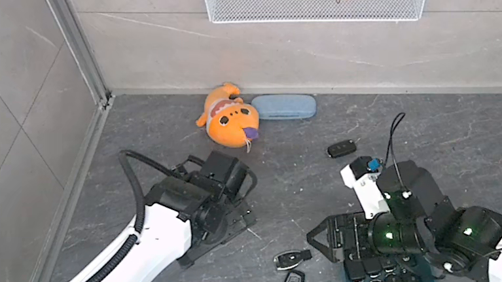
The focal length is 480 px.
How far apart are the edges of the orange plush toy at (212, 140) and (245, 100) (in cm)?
11.8
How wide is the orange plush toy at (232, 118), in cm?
16.3
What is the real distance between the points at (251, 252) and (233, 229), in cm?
21.4
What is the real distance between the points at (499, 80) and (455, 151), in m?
0.28
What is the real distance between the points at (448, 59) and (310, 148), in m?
0.42
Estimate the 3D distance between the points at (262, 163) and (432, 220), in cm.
56.8
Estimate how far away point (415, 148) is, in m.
1.12
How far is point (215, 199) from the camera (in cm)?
60.7
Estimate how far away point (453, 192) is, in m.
1.05
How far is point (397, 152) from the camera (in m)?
1.12
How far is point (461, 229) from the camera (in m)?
0.57
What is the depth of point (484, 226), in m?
0.56
